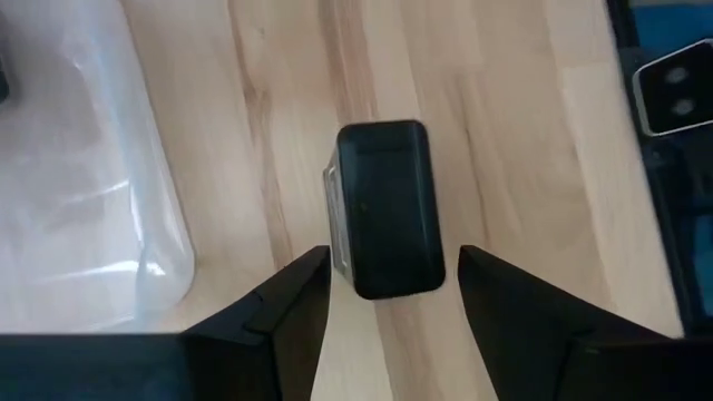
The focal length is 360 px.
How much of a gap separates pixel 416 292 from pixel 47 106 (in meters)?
0.199

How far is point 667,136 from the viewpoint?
21.1 centimetres

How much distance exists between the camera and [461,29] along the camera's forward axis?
21.5cm

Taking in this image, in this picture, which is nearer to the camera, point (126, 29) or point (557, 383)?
point (557, 383)

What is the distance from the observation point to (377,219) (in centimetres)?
11.4

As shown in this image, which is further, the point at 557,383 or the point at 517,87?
the point at 517,87

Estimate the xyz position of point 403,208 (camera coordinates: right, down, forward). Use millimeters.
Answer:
(14, 1, 116)

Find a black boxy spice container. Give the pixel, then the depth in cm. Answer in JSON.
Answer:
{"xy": [384, 206], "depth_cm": 11.5}

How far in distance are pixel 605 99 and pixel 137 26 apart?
276 millimetres

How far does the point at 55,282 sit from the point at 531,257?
0.249 meters

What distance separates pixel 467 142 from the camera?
0.686 feet

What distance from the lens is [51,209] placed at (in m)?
0.173

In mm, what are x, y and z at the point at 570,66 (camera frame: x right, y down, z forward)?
(133, -87, 224)

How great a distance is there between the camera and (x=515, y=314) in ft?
0.241

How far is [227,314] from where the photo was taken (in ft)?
0.211

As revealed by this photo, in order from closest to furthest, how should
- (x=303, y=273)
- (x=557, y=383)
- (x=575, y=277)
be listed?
(x=557, y=383)
(x=303, y=273)
(x=575, y=277)

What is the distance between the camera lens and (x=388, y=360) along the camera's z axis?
0.191 m

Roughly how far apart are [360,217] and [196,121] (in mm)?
122
